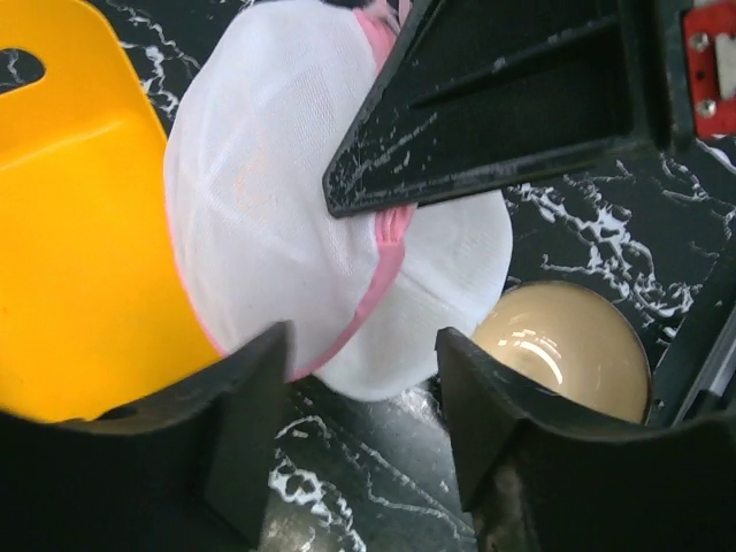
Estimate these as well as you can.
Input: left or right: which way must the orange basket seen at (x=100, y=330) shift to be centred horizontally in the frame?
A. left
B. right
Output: B
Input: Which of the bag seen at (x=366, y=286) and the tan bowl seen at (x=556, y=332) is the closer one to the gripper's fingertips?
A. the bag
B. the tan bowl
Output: A
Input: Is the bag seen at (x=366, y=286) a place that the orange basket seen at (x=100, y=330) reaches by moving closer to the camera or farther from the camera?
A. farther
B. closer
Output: B
